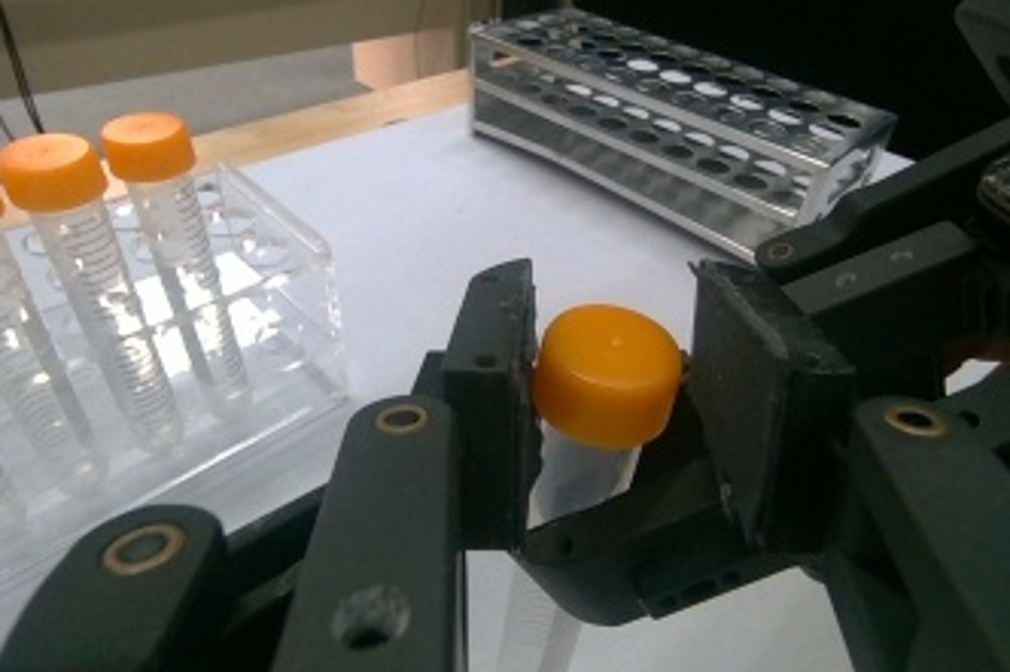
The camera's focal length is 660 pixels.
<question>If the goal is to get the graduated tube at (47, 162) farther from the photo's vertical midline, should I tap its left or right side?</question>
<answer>right</answer>
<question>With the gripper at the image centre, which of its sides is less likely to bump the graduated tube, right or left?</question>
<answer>right</answer>
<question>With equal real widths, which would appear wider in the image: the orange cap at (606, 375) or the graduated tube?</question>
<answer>the orange cap</answer>
